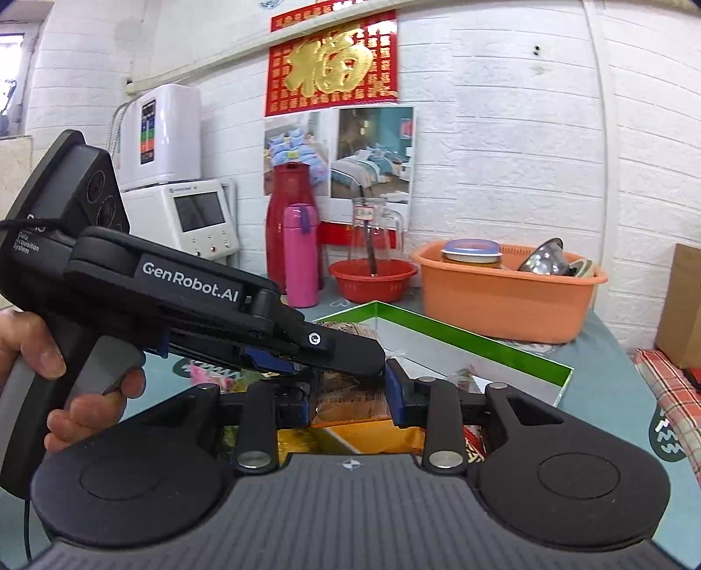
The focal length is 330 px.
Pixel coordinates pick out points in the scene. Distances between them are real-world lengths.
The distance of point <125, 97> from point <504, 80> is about 1.247 m.
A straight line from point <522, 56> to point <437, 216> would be 0.430 m long.
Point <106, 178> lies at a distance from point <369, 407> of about 0.173 m.
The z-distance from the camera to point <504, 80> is 0.541 m.
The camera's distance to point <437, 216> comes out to 0.687 m.
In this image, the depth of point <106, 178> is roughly 0.129 m.
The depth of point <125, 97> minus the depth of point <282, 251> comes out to 0.149 m.
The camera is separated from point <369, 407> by 0.128 m.
